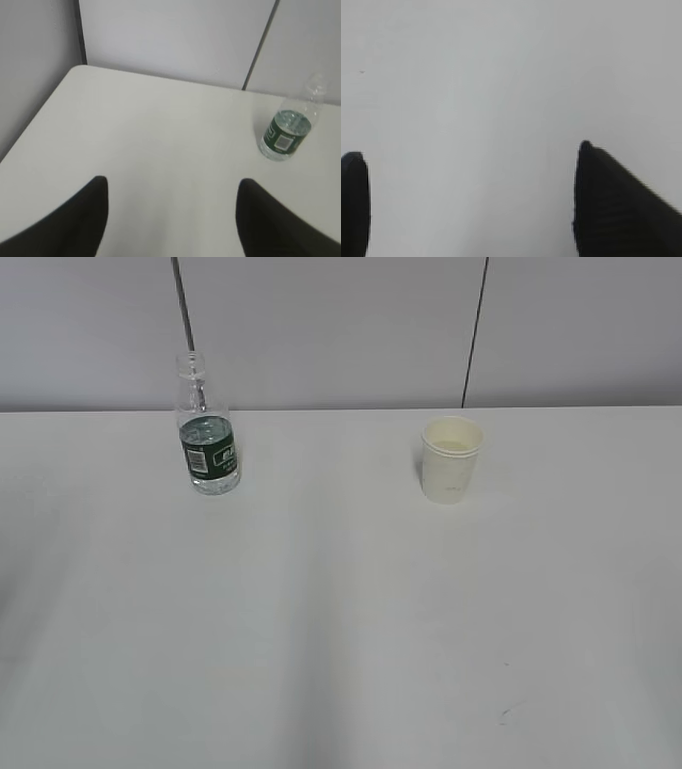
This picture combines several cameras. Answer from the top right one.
The surface at (389, 160) lies at roughly 36.4 cm from the camera.
A string stretched from the surface at (548, 18) to the surface at (389, 160) would measure 19.7 cm.
The distance of the surface at (455, 96) from the surface at (421, 25) is about 8.5 cm.
The surface at (460, 165) has a depth from the camera of 36.5 cm.
